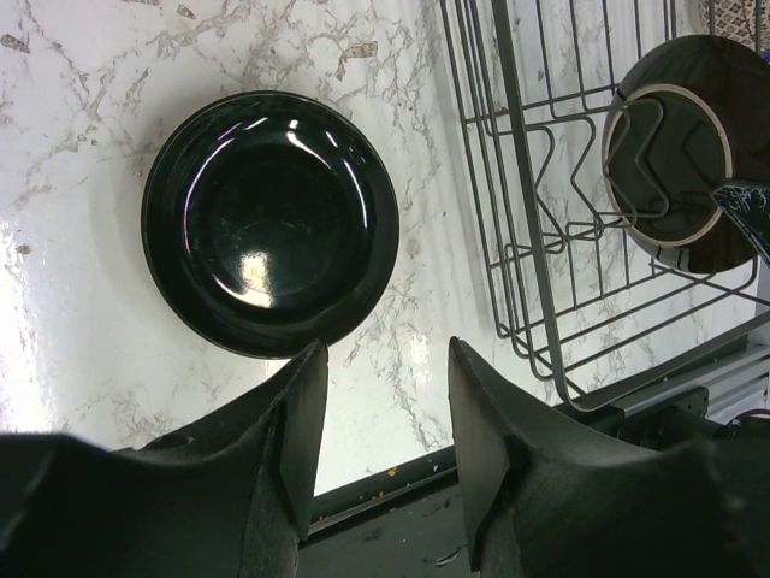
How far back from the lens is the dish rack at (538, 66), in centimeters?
38.5 centimeters.
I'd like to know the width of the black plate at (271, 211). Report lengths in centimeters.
14.8 centimeters.
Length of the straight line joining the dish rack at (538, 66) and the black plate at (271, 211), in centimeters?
26.0 centimeters.
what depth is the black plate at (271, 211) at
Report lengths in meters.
0.276 meters.
